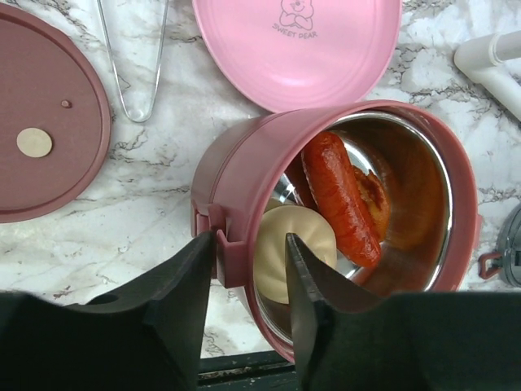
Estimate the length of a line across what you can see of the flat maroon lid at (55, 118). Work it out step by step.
Real size: about 12.6 cm
Opposite edges: (55, 28), (55, 209)
Size in pixels = 209 - 28 = 181 px
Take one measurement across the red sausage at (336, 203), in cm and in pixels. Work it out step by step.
Real size: about 2.6 cm
Opposite edges: (319, 211), (360, 194)
Size in pixels = sqrt((360 - 319)^2 + (211 - 194)^2) = 44 px
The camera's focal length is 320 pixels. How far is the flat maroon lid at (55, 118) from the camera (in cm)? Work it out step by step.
Depth = focal length * real size / size in pixels = 320 * 12.6 / 181 = 22.3 cm
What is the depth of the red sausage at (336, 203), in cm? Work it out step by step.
Depth = focal length * real size / size in pixels = 320 * 2.6 / 44 = 18.9 cm
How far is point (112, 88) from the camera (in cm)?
24.7
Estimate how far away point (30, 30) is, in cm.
21.6
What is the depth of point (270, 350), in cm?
35.4
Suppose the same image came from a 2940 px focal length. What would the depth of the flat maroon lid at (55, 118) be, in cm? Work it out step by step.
Depth = focal length * real size / size in pixels = 2940 * 12.6 / 181 = 204.7 cm
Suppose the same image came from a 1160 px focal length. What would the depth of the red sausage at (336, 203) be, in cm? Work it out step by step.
Depth = focal length * real size / size in pixels = 1160 * 2.6 / 44 = 68.5 cm
